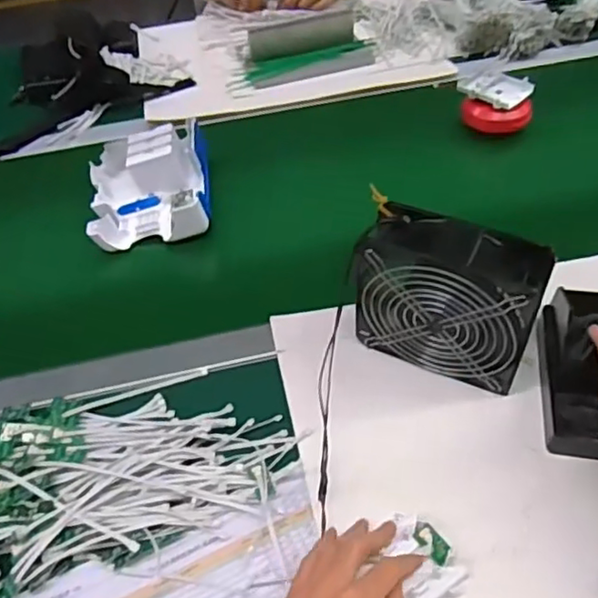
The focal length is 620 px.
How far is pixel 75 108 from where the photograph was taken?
92.0 cm

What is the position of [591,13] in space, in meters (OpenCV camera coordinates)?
(0.442, -0.432, 0.944)

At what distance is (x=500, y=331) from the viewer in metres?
0.50

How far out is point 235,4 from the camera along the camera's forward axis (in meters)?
1.06

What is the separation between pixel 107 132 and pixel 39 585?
632 mm

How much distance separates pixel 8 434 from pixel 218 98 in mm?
581

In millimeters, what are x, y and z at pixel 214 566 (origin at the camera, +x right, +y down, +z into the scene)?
(-65, 206, 481)

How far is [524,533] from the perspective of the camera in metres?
0.48

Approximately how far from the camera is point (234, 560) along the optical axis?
48.3cm

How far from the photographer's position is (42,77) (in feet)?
3.08

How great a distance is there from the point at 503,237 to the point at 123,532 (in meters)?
0.38

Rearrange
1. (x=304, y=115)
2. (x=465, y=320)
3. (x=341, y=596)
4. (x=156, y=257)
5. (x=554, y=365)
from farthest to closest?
1. (x=304, y=115)
2. (x=156, y=257)
3. (x=554, y=365)
4. (x=465, y=320)
5. (x=341, y=596)

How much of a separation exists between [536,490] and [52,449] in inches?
16.01

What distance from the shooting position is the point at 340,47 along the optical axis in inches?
38.36

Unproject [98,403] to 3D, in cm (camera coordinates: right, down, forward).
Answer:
(-18.9, 9.8, 58.8)

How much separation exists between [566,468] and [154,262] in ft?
1.59

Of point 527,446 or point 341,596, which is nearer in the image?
point 341,596

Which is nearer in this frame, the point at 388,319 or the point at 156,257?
the point at 388,319

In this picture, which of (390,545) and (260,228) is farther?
(260,228)

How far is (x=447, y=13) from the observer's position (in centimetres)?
100.0

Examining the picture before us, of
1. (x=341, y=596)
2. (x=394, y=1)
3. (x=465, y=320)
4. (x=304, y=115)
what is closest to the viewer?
(x=341, y=596)

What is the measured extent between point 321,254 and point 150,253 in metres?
0.21

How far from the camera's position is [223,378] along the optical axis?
23.38 inches
